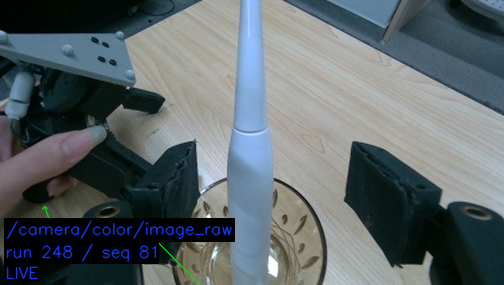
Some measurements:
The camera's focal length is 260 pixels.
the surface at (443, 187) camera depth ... 252 millimeters.
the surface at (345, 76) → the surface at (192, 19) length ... 247 millimeters.
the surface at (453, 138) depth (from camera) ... 283 millimeters.
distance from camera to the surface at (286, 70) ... 338 millimeters.
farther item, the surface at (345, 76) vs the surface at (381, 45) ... The surface at (381, 45).
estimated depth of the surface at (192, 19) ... 399 millimeters.
